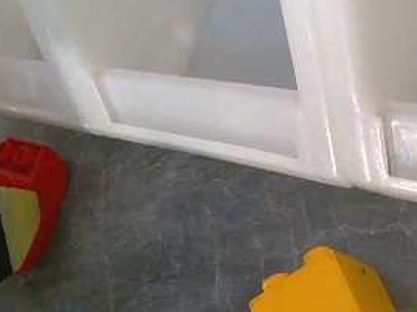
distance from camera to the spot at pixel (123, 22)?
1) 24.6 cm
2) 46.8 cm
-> 1
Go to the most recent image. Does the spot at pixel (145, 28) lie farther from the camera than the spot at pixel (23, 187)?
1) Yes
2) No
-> 2
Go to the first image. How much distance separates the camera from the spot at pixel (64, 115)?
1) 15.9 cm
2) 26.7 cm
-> 2
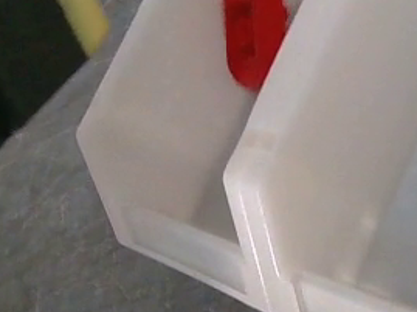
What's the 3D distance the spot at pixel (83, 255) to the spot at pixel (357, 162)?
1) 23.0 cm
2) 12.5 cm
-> 1
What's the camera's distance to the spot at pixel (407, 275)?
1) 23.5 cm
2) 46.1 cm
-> 1
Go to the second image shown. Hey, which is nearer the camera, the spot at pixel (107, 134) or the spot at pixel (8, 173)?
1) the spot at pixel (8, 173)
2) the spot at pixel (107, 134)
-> 2
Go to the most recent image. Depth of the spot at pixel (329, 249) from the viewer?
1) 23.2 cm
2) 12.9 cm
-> 1
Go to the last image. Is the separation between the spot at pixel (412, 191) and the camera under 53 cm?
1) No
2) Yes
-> 2
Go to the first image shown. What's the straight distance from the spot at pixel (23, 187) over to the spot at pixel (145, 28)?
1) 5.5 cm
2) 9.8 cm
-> 2
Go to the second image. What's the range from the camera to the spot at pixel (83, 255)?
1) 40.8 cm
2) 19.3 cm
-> 1
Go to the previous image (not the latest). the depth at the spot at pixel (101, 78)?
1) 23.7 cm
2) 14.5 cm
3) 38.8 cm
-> 1
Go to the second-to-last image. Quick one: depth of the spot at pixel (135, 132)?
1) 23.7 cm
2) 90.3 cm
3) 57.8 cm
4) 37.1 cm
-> 1
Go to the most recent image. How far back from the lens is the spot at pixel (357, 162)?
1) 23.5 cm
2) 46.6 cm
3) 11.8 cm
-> 1
